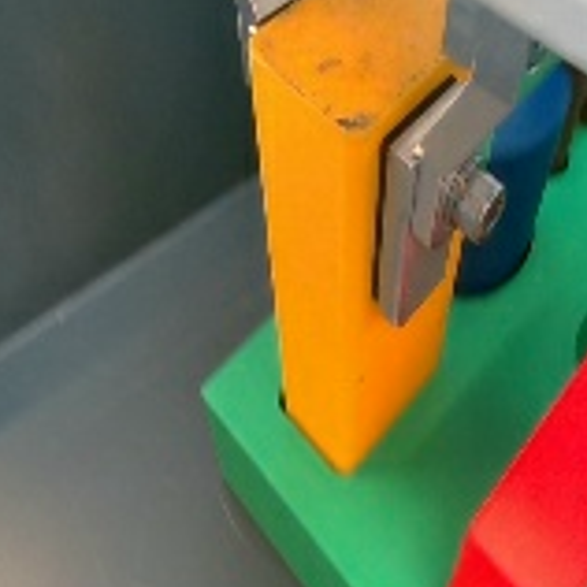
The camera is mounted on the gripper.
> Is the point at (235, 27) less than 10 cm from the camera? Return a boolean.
false
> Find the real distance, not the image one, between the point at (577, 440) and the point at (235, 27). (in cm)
22.7 cm
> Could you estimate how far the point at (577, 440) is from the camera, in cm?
13.3 cm
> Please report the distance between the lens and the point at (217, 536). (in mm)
229 mm
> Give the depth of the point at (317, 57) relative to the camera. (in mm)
124 mm
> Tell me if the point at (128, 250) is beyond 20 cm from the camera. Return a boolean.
true
